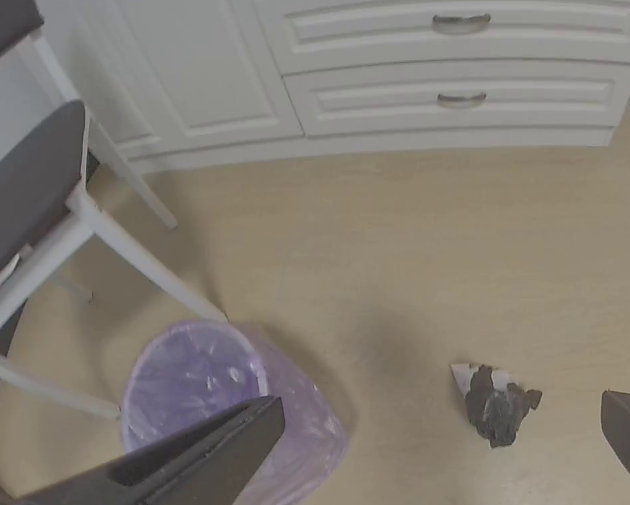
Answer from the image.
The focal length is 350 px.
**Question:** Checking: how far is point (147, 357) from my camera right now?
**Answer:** It's roughly 48.6 centimeters from the lens.

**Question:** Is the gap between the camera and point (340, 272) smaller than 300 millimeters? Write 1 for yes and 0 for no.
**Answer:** 0

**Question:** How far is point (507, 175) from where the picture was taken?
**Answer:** Approximately 71.2 centimeters.

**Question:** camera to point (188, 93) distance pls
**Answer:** 85.0 centimeters, roughly.

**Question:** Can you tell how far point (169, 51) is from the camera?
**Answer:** I'd say 75.1 centimeters.

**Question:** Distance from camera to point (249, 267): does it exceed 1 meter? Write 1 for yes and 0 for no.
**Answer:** 0

